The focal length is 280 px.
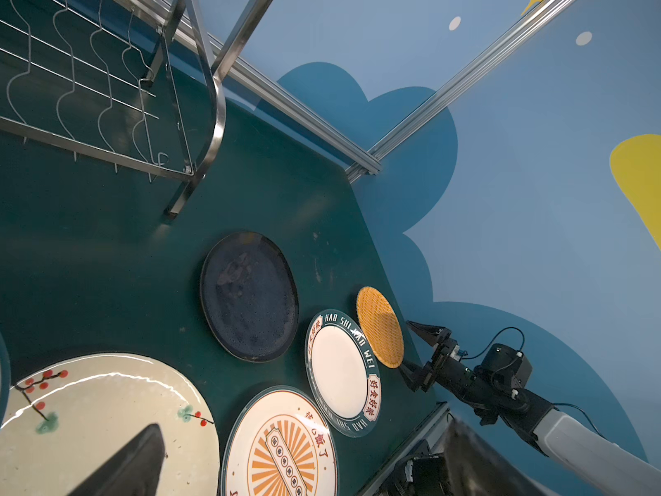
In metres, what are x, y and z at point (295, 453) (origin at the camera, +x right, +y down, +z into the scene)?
(-0.045, 0.245, 0.331)

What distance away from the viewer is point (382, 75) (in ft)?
2.44

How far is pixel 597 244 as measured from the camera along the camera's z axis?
656 mm

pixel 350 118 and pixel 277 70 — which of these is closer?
pixel 277 70

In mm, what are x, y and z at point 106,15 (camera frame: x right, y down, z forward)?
(-335, -322, 412)

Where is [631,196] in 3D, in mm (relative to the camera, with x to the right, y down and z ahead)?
(606, -94, 640)

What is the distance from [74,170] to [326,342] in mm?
404

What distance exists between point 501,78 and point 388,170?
338 mm

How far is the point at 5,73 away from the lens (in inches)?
10.83

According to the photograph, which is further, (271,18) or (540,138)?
(540,138)

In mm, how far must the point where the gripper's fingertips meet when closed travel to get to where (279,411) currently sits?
287

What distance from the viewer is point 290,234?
1.773 feet

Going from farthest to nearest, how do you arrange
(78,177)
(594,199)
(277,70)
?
(594,199), (277,70), (78,177)

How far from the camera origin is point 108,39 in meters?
0.40

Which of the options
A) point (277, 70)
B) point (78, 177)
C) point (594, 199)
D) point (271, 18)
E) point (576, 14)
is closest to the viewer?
point (78, 177)

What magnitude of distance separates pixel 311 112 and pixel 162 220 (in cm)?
47.4

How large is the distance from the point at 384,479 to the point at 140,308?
0.45 m

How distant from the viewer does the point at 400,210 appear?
0.91 meters

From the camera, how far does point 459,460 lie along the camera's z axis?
0.08m

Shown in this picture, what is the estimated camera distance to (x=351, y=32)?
2.013 ft

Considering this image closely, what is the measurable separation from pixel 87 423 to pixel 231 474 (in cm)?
14.3

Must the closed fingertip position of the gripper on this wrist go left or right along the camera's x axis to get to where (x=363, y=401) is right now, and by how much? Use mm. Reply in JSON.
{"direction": "right", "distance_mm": 68}

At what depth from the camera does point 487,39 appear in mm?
778

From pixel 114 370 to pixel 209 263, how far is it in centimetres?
15.6

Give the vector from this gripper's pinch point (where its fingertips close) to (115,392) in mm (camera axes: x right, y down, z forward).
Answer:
(-178, 58, 126)

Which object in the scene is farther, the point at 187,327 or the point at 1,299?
the point at 187,327

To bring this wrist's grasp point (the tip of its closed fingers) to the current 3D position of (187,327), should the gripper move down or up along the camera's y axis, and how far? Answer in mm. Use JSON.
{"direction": "down", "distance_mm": 28}
